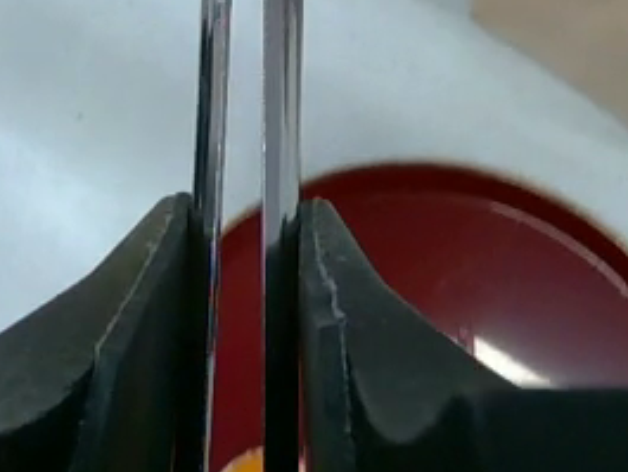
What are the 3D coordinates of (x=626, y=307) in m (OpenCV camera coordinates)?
(0.155, 0.034, 0.473)

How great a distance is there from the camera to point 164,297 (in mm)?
118

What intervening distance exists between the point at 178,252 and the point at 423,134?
0.403 meters

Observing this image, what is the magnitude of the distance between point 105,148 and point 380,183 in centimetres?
17.3

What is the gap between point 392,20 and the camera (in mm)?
539

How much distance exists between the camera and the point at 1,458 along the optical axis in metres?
0.058

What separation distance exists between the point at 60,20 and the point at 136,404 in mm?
535

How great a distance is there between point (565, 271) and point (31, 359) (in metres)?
0.427

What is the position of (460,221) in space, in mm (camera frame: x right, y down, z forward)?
(78, -9, 500)

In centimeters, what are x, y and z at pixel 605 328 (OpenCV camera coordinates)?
(14.4, 4.5, 47.4)

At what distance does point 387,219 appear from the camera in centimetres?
50.9

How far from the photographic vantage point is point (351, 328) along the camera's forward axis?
0.312 feet

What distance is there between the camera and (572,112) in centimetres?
50.5

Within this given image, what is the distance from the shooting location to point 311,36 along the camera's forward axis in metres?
0.548

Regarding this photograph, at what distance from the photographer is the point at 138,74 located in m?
0.565

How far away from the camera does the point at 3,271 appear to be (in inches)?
21.76

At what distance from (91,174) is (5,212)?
58 mm

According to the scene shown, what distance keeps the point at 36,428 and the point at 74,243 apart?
1.626 feet
